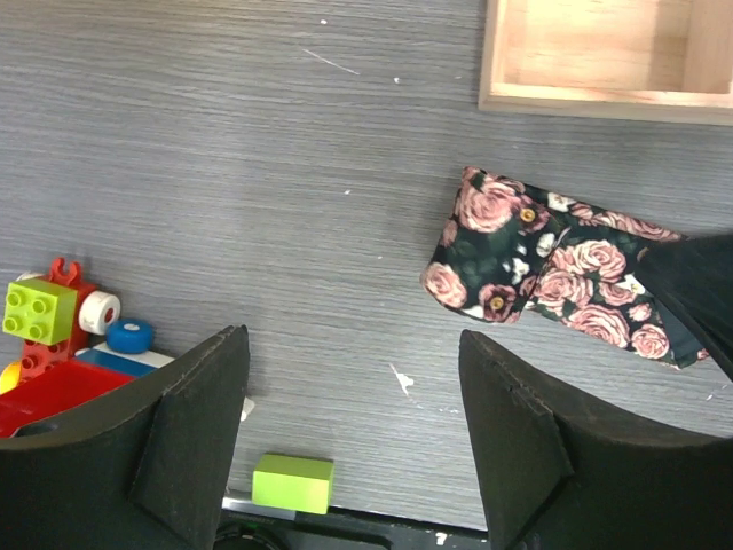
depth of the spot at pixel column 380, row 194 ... 12.2 inches
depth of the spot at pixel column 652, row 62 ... 11.1 inches
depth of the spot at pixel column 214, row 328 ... 13.1 inches
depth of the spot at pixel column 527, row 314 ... 12.3 inches
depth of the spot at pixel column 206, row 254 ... 12.8 inches
